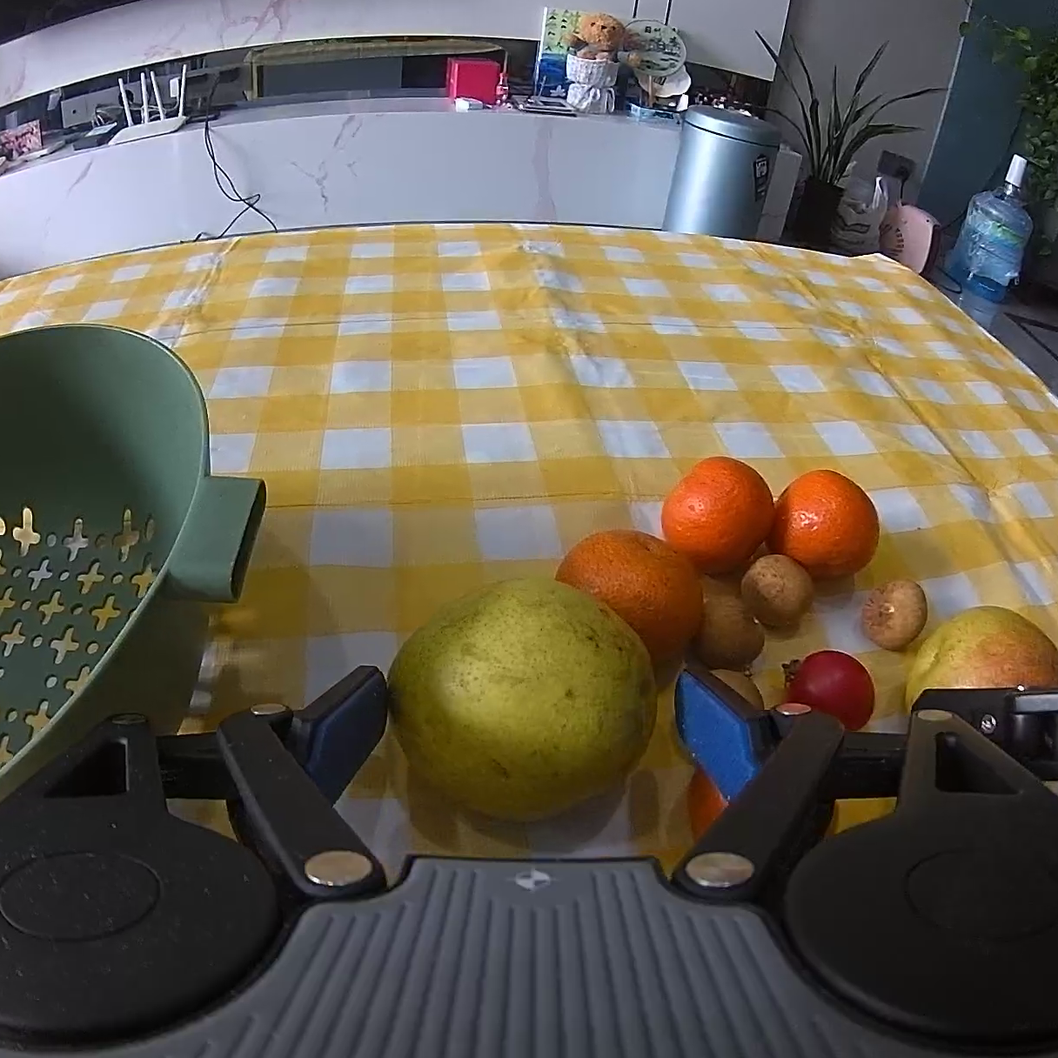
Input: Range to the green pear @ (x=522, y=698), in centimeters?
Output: Roughly 14 cm from the viewpoint.
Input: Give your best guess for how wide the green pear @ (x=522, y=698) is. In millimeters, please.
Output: Approximately 62 mm.
